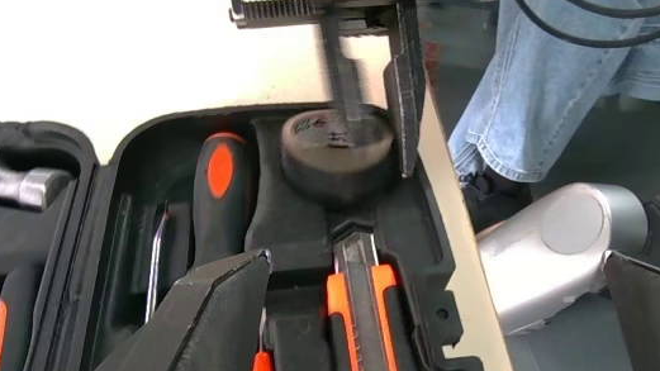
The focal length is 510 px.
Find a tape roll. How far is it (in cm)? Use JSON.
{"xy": [304, 146], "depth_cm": 22.1}
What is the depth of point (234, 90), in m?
0.29
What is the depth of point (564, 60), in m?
0.75
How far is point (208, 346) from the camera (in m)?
0.07
